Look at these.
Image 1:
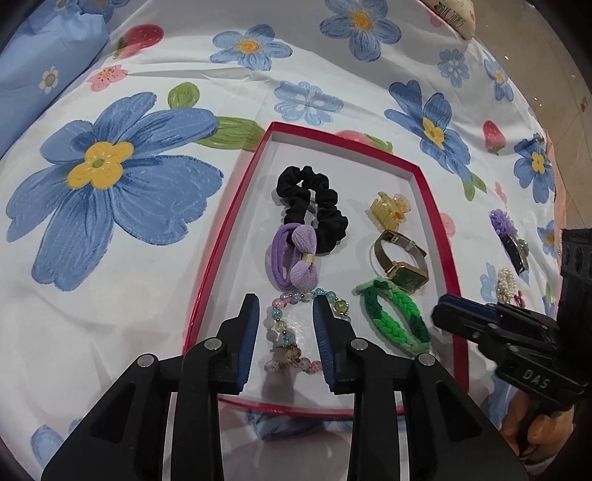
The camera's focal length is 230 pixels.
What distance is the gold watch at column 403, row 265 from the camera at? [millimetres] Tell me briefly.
About 172 mm.
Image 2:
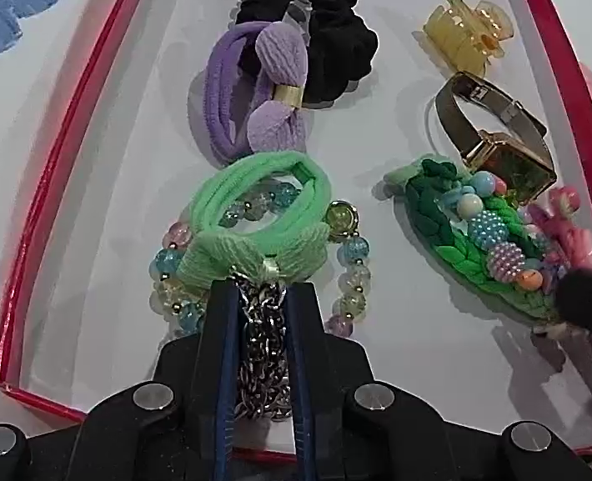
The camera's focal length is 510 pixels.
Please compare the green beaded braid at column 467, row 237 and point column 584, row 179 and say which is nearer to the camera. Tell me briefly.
The green beaded braid at column 467, row 237 is closer.
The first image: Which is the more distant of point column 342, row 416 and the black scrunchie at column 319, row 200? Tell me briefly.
The black scrunchie at column 319, row 200 is deeper.
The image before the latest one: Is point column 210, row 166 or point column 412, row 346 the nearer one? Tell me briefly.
Point column 412, row 346 is the nearer one.
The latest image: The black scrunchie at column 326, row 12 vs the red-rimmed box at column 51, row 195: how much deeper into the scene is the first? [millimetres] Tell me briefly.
by 74 mm
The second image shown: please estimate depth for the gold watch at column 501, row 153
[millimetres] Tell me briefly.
About 186 mm from the camera.
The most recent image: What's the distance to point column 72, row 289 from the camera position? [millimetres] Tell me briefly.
It's about 123 mm away.
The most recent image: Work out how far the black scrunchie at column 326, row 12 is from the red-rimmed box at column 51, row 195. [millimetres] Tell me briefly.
About 131 mm.
